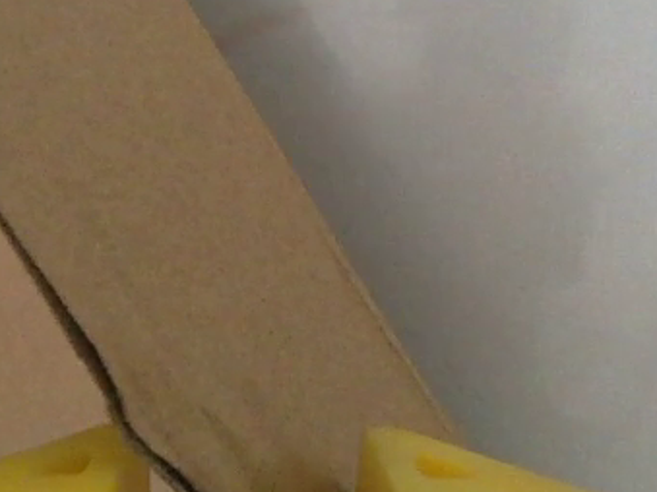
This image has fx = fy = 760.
How far away from the viewer does point (623, 76) sit (centimetres)? Answer in JSON. Answer: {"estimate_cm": 14.1}
Depth of point (642, 138) from the viewer (centimetres)? Answer in JSON. Answer: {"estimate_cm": 14.4}
Checking: how far is point (572, 49) from my camera right now (centimetres)? Answer in JSON. Answer: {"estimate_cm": 14.1}
Tell me the distance from the camera to point (31, 204). (in centimetres) Answer in JSON. Answer: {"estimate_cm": 7.8}
Need the farther of point (621, 223) and point (239, 384) from the camera. Answer in JSON. Answer: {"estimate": "point (621, 223)"}
how far away is point (563, 43) from the camera in this shot
(in centimetres) Answer in JSON. Answer: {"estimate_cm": 14.1}
how far is it point (239, 384) to point (623, 76)
(in centimetres) Answer in JSON. Answer: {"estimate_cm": 9.2}
